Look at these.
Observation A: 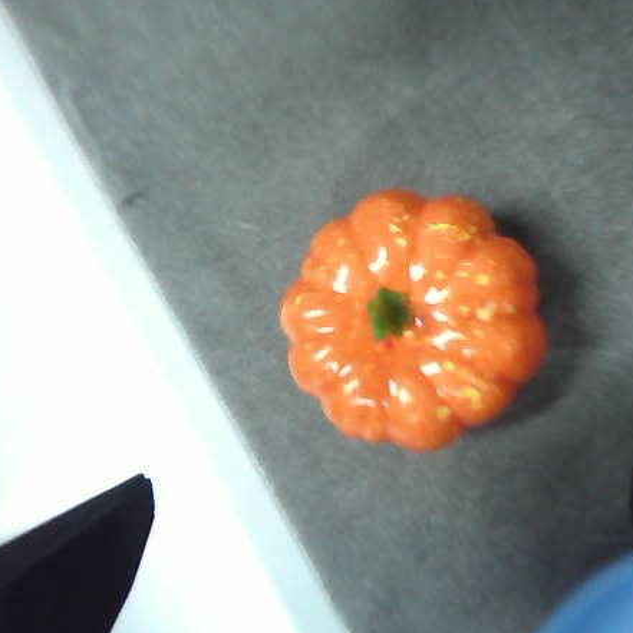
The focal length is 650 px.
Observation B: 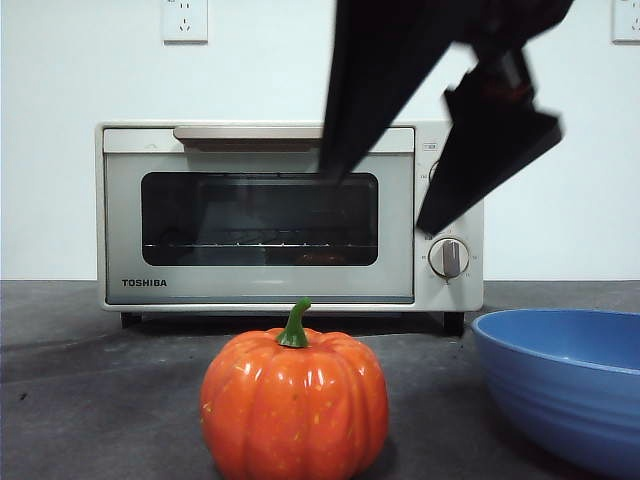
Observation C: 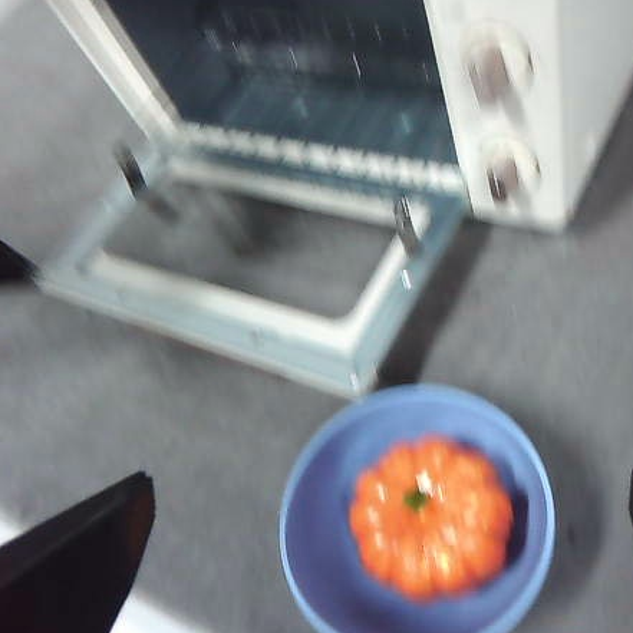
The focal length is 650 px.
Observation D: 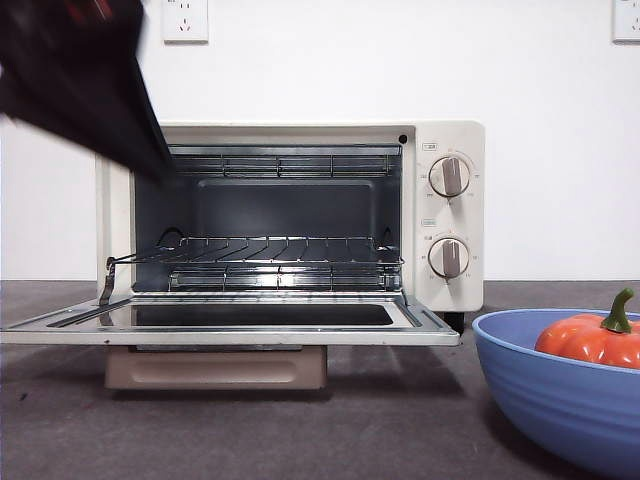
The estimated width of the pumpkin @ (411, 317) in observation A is 3.1 inches.
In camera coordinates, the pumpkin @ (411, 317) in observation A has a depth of 7.4 inches.
